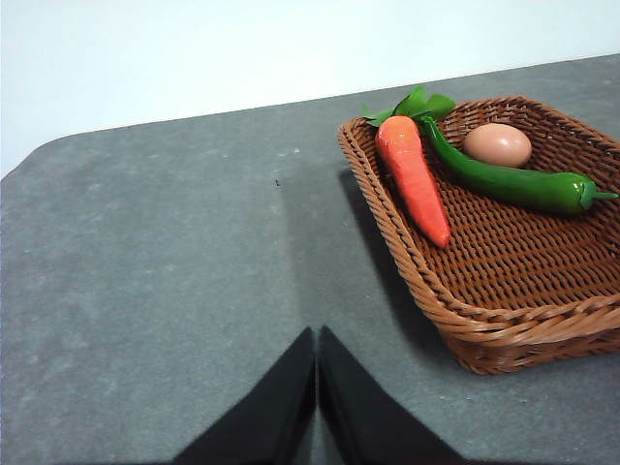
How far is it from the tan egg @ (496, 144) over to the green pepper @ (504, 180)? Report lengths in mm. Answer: 49 millimeters
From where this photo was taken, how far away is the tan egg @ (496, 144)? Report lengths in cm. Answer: 39.4 centimeters
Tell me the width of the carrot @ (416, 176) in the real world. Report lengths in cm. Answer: 2.8 centimeters
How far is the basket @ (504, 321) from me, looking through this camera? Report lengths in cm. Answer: 19.3 centimeters
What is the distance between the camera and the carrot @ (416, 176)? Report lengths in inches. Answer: 14.0 inches
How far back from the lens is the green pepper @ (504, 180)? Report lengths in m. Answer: 0.361 meters
